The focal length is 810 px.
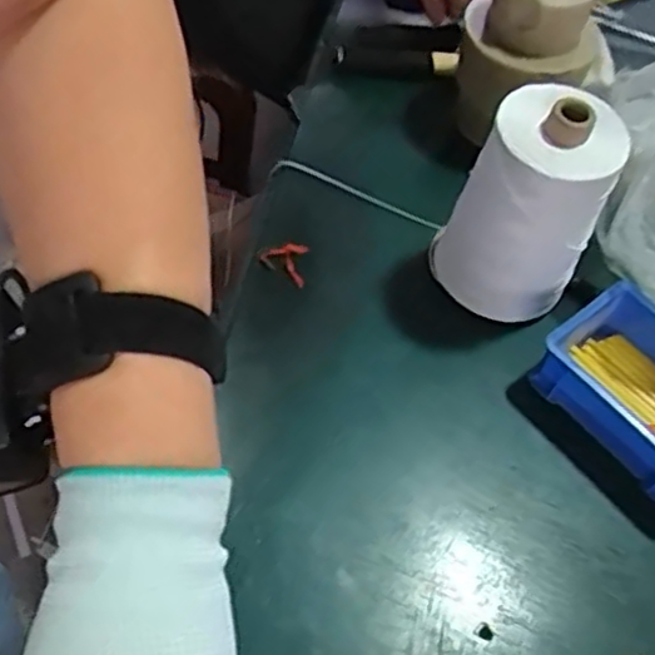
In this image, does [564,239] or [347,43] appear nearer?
[564,239]

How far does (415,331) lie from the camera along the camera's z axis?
0.624 meters

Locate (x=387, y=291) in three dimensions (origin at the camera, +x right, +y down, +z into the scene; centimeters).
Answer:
(4.8, -2.9, 64.6)

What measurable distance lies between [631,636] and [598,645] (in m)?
0.023

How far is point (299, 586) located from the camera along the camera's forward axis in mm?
515

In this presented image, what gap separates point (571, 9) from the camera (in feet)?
1.924

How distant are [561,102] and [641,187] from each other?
138 millimetres

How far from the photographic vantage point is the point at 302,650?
492mm

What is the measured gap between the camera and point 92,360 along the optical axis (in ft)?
0.874

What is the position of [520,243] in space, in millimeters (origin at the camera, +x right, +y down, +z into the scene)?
(135, -59, 571)

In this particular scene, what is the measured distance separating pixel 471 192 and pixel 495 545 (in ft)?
0.827

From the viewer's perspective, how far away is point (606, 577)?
0.532 meters

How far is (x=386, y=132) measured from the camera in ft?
2.420

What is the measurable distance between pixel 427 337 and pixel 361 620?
0.709 ft

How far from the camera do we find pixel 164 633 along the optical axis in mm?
242

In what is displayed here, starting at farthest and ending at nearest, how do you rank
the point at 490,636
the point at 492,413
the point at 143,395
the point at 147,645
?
1. the point at 492,413
2. the point at 490,636
3. the point at 143,395
4. the point at 147,645

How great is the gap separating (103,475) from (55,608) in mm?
42

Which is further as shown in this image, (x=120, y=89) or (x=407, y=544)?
(x=407, y=544)

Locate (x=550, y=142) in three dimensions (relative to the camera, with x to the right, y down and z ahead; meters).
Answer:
(0.143, -0.119, 0.525)

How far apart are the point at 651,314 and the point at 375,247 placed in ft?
0.716

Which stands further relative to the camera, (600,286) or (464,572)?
(600,286)

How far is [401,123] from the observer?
0.754 metres

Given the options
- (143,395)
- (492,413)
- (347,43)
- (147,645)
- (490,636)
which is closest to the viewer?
(147,645)
